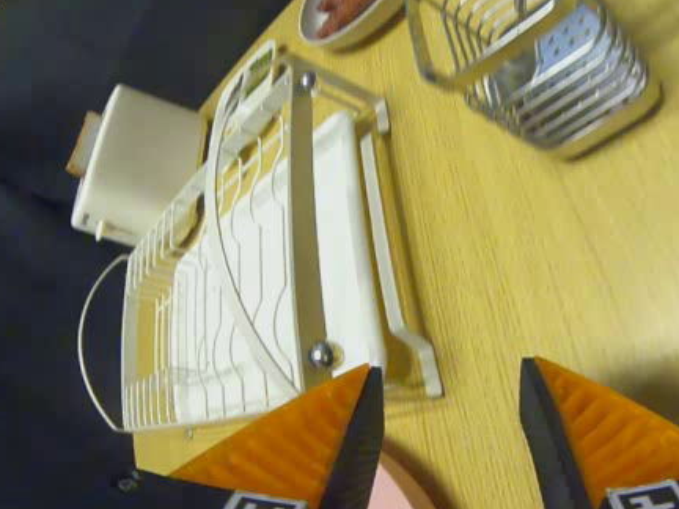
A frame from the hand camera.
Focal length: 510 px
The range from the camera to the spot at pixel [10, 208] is 43.5 in.
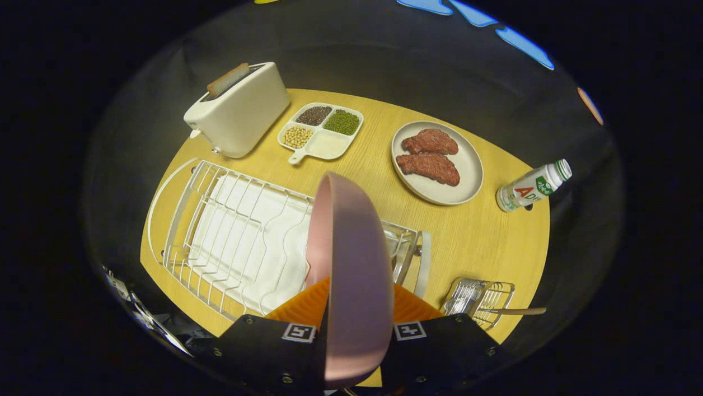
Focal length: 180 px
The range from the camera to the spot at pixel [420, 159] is 12.5 in.
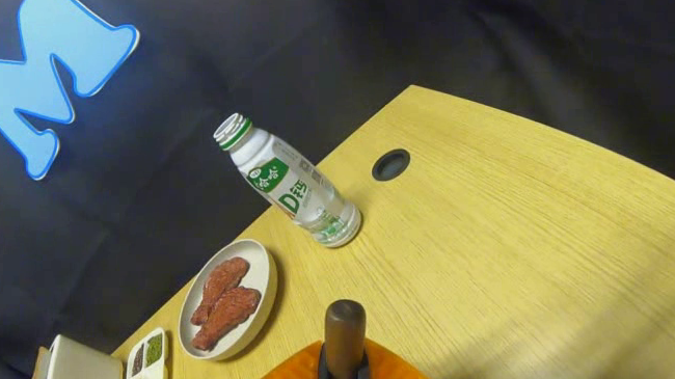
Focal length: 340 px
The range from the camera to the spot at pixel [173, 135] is 19.8 in.
